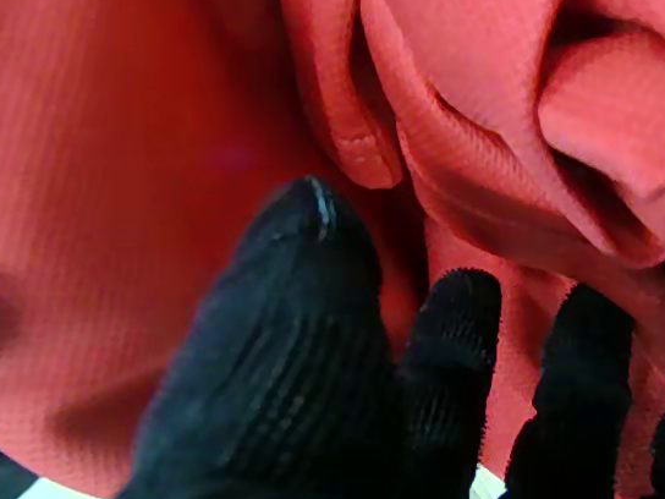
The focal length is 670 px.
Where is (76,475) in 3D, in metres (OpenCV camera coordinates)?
(-0.046, 0.042, 0.134)

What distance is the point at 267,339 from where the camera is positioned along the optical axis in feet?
0.224

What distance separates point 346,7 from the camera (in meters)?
0.111

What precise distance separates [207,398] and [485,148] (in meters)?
0.067

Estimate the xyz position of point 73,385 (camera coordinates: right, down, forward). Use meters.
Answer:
(-0.043, 0.023, 0.124)

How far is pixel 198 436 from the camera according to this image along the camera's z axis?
0.064 m

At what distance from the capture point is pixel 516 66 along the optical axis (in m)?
0.090

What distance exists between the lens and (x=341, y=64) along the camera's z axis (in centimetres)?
11.8

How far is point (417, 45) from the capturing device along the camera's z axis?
0.340 ft

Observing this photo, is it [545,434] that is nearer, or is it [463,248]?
[545,434]

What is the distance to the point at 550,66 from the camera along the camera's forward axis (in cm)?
9.2

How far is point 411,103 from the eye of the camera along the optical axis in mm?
113

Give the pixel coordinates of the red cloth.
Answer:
(45, 88)

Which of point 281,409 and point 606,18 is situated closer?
point 281,409

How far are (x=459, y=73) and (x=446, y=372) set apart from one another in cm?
5.5

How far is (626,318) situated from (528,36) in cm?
6.8

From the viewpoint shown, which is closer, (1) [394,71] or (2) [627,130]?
(2) [627,130]

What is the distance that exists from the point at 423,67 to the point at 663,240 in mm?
49
